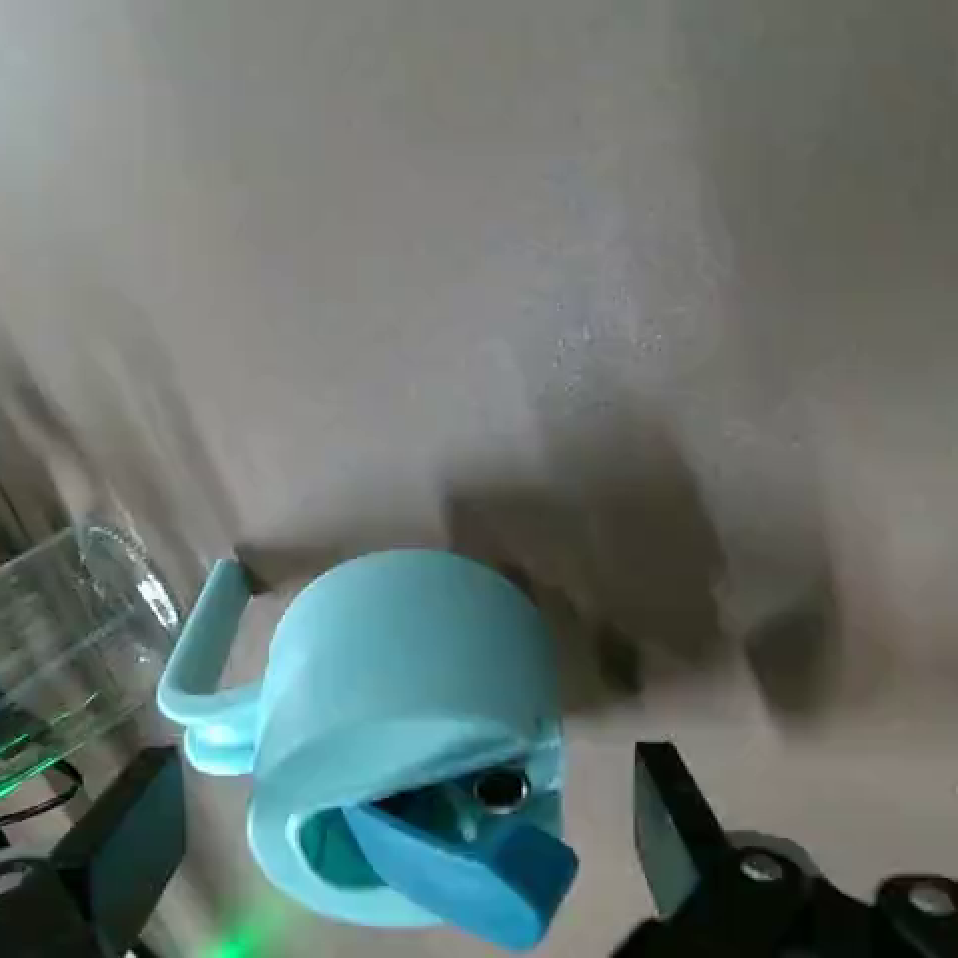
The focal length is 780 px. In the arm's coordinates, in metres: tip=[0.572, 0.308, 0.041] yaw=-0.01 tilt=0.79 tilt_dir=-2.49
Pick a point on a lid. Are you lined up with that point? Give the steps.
Lid: pixel (406, 749)
Where the gripper would land if lowered straight down: (413, 753)
Error right in the picture ≈ 0.011 m
Error up in the picture ≈ 0.021 m
Picture right, in the arm's axes = (cos(yaw), sin(yaw)) = (cos(-0.01), sin(-0.01)) = (1.000, -0.010)
Picture up, in the arm's axes = (-sin(yaw), cos(yaw)) = (0.010, 1.000)
Move = error right × picture right + error up × picture up = 0.011 × (1.000, -0.010) + 0.021 × (0.010, 1.000) = (0.011, 0.021) m
New position = tip + move = (0.572, 0.308) + (0.011, 0.021) = (0.583, 0.329) m
Distance to move = √(0.011² + 0.021²) = 0.024 m
Lined up (within 0.02 m)? 0.024 ≥ 0.02, so no
